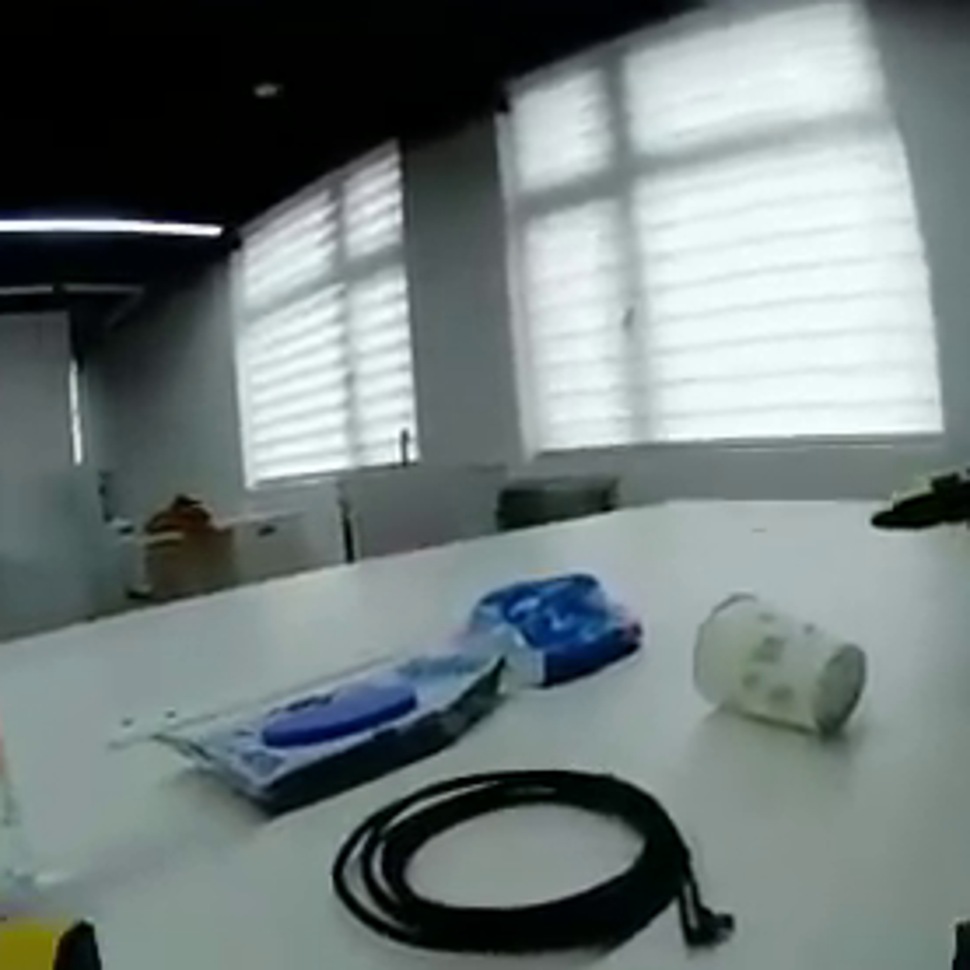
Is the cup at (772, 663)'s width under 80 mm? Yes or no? Yes.
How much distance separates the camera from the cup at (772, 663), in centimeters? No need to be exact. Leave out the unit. 39
